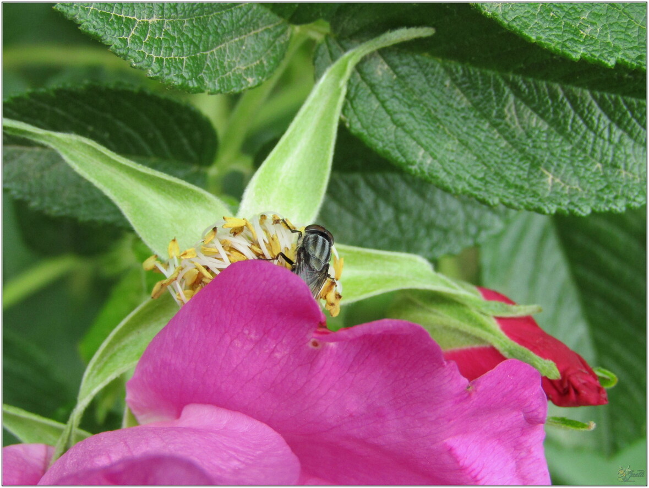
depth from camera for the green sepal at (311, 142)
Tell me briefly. Estimated at 122 mm.
